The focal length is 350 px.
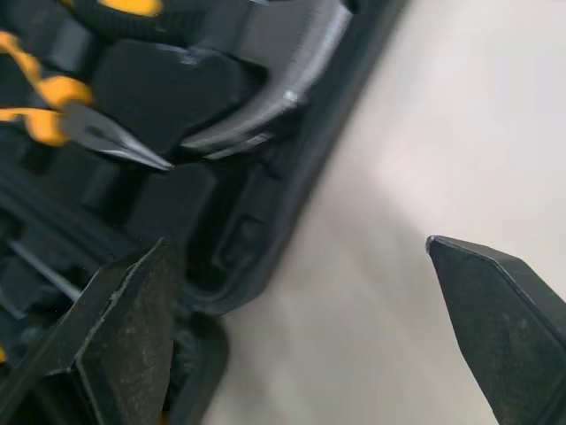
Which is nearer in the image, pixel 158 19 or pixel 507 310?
pixel 507 310

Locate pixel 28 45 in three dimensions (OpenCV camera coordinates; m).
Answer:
(-0.132, -0.086, 0.179)

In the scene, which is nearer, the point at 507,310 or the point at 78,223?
the point at 507,310

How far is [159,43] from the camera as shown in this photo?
5.80 inches

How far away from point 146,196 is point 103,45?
0.285 ft

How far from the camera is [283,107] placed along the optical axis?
0.122 meters

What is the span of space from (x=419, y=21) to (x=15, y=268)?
0.207 metres

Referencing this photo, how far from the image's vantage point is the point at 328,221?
0.124 meters

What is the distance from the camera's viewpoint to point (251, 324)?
5.14 inches

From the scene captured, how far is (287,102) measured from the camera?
0.400ft

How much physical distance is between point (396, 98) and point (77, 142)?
0.138 m

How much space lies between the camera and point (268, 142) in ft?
0.416

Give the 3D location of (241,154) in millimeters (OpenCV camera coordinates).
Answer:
(-16, -21, 129)

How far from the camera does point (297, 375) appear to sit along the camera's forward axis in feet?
0.405

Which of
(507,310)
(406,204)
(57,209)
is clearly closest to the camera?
(507,310)

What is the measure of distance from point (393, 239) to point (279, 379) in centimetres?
6.5

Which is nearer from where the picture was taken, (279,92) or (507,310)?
(507,310)

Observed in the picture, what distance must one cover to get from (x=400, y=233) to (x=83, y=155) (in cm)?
13.7

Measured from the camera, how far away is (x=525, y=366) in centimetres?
6.2

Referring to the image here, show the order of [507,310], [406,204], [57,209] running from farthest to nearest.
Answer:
[57,209] → [406,204] → [507,310]

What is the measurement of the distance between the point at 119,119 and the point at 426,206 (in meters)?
0.128

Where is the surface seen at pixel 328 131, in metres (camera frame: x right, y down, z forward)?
(0.016, -0.028, 0.123)

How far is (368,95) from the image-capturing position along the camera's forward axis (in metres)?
0.122
